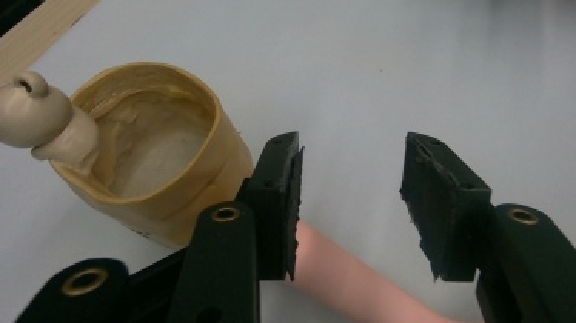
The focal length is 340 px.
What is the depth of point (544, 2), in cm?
28.5
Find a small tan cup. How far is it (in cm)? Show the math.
Location: (197, 165)
Opposite edges: (94, 206), (210, 90)
Size in the image = sqrt((210 - 94)**2 + (206 - 90)**2) = 164 px
Actual size ~ 6.4 cm
Distance from the camera = focal length * actual size / size in the image = 340 * 6.4 / 164 = 13.3 cm
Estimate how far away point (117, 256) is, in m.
0.188
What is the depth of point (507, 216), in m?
0.070
